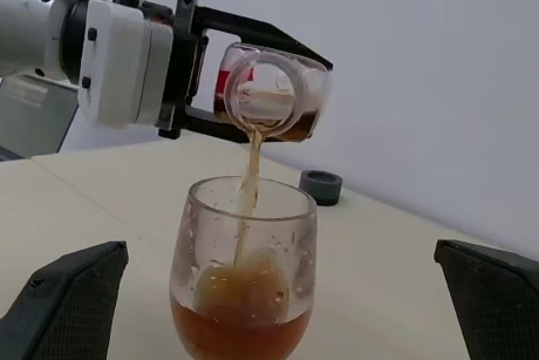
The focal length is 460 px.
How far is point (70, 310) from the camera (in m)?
0.073
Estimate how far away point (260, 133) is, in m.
0.235
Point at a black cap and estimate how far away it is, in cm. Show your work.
Pixel: (323, 185)
Endpoints: (299, 183), (340, 192)
Size in the image = √((340 - 299)² + (192 - 183)²) = 42 px
True size ≈ 6.2 cm
Depth = focal length · true size / size in the image = 460 · 6.2 / 42 = 67.9 cm
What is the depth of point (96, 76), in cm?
19.0
